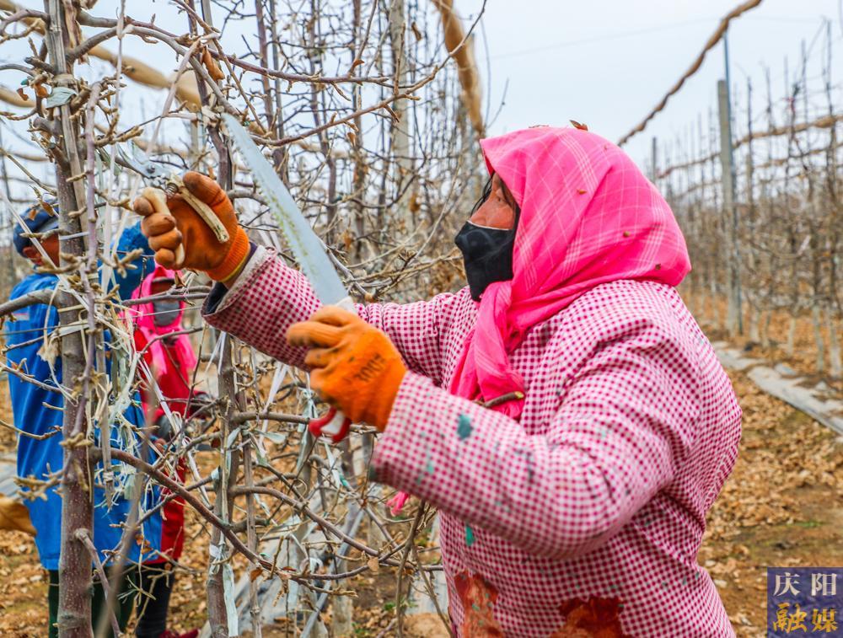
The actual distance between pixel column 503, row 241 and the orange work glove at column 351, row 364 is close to 0.42 m.
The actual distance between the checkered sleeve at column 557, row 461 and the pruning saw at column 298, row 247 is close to 0.46 m.
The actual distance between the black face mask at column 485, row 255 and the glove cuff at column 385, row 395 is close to 0.39 m.
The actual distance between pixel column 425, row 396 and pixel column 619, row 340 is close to 0.29 m.
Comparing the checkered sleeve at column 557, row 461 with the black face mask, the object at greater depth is the black face mask.
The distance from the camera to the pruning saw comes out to 1.53 m.
